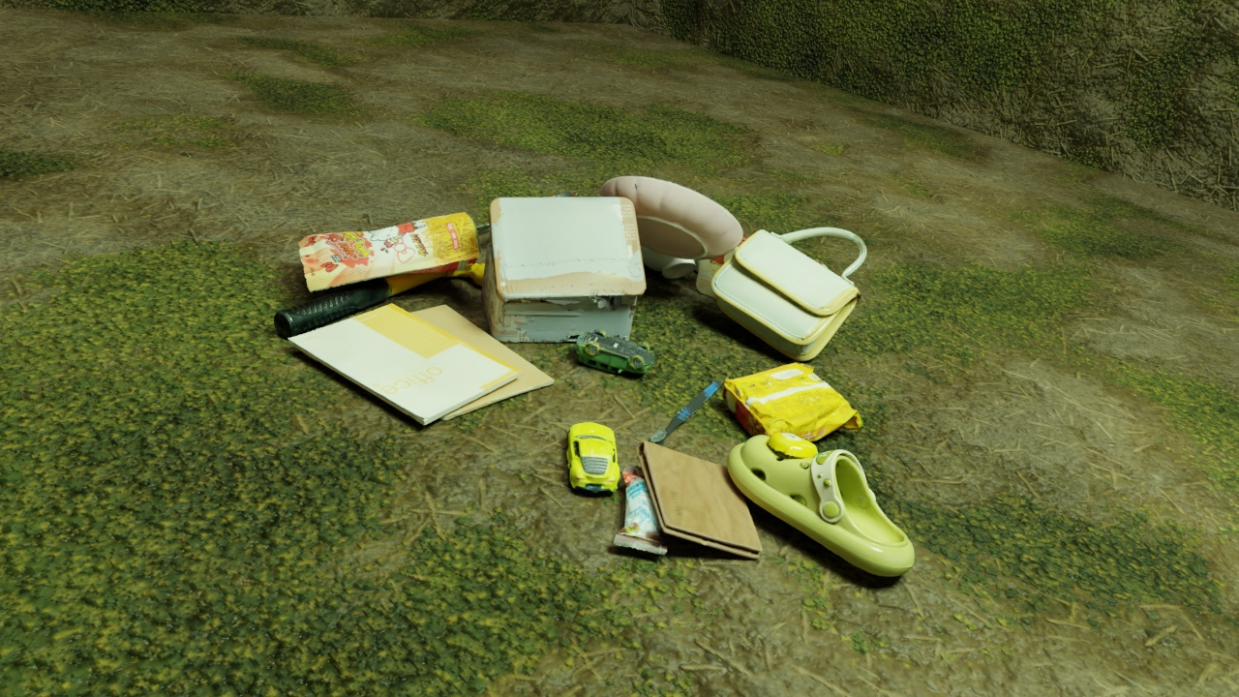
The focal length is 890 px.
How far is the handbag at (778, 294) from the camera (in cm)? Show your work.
Edge pixels: (712, 293), (860, 293)
Physical span ~ 18.9 cm
Span in pixels = 860 - 712 = 148 px
Depth = focal length * physical span / span in pixels = 890 * 18.9 / 148 = 113.7 cm
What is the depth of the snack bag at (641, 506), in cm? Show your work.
Edge pixels: (636, 466), (626, 548)
Physical span ~ 7.2 cm
Span in pixels = sqrt((636 - 626)**2 + (548 - 466)**2) = 83 px
Depth = focal length * physical span / span in pixels = 890 * 7.2 / 83 = 77.2 cm
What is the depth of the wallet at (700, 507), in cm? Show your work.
Edge pixels: (640, 443), (758, 557)
Physical span ~ 14.6 cm
Span in pixels = sqrt((758 - 640)**2 + (557 - 443)**2) = 164 px
Depth = focal length * physical span / span in pixels = 890 * 14.6 / 164 = 79.2 cm
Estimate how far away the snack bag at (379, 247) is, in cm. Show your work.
Edge pixels: (301, 263), (477, 234)
Physical span ~ 21.7 cm
Span in pixels = sqrt((477 - 301)**2 + (263 - 234)**2) = 178 px
Depth = focal length * physical span / span in pixels = 890 * 21.7 / 178 = 108.5 cm
